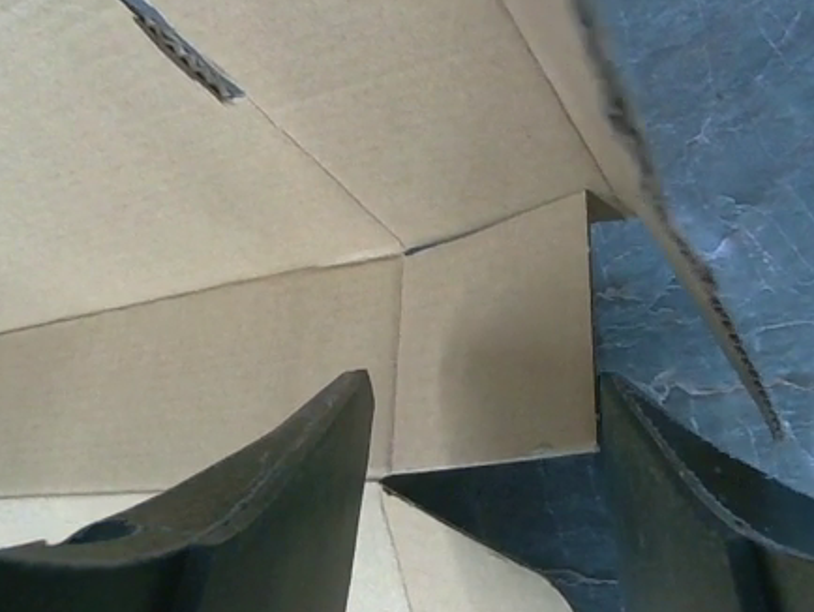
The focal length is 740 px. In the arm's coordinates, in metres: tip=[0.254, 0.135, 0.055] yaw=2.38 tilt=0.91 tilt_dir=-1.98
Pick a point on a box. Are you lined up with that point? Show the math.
Box: at (143, 265)
Spot straight below the gripper: (498, 383)
Gap right in the picture ≈ -0.108 m
Gap up in the picture ≈ 0.026 m
Picture right, in the arm's axes = (cos(yaw), sin(yaw)) = (cos(2.38), sin(2.38)) = (-0.724, 0.690)
Picture up, in the arm's axes = (-sin(yaw), cos(yaw)) = (-0.690, -0.724)
Move = gap right * picture right + gap up * picture up = -0.108 * (-0.724, 0.690) + 0.026 * (-0.690, -0.724) = (0.060, -0.093) m
New position = tip + move = (0.254, 0.135) + (0.060, -0.093) = (0.314, 0.042) m
Distance to move = sqrt(0.060^2 + (-0.093)^2) = 0.111 m
Lined up (within 0.02 m)? 0.111 >= 0.02, so no
